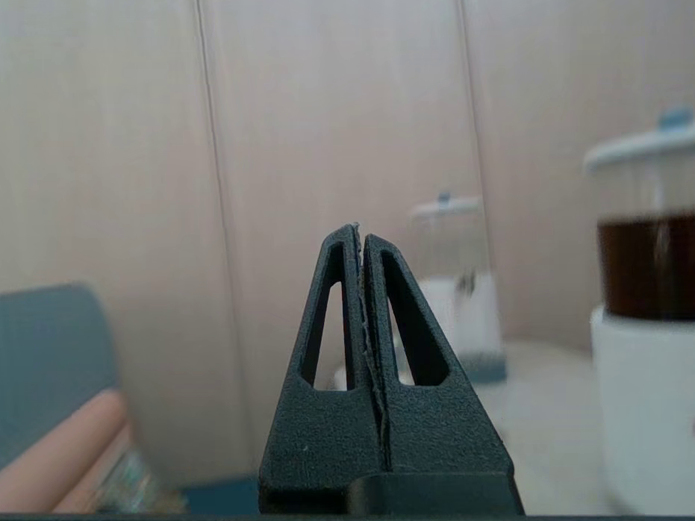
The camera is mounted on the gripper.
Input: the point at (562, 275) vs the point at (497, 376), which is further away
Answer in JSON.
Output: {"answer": "point at (562, 275)"}
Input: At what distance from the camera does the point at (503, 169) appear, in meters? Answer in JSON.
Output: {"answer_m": 1.55}
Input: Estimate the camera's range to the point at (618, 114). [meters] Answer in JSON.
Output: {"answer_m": 1.60}
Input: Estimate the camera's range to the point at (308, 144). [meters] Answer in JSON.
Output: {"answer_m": 1.47}
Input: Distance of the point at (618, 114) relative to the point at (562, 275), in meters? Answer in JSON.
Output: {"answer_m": 0.54}
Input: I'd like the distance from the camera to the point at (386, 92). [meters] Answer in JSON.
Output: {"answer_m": 1.49}
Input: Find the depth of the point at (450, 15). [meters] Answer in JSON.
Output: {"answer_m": 1.50}
